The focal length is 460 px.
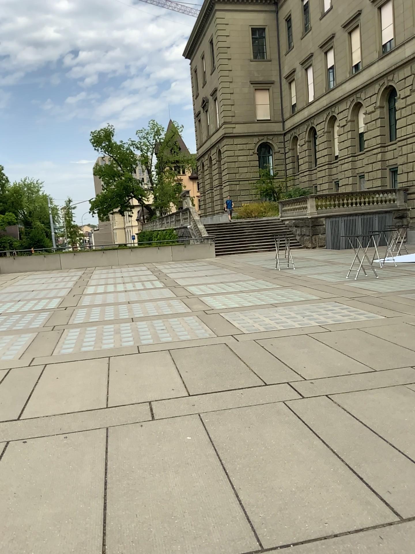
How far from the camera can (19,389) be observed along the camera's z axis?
179 inches

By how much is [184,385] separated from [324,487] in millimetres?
2028

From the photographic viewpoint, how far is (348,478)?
8.91 feet

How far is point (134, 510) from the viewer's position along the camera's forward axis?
99.6 inches

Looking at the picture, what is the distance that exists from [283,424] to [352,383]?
110 cm

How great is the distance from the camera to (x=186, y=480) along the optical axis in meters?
2.80

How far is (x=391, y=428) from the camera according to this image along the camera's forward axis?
3.33 m

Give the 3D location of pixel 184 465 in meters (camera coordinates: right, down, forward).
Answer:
(-0.16, 1.23, 2.97)

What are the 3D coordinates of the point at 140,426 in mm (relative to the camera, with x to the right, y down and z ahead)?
(-532, 1182, 3607)

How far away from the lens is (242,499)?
101 inches

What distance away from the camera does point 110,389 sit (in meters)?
4.44

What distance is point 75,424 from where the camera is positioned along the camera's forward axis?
373 cm

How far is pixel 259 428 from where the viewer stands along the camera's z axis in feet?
11.3

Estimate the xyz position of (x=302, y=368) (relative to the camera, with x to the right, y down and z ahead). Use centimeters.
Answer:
(98, 96, 477)
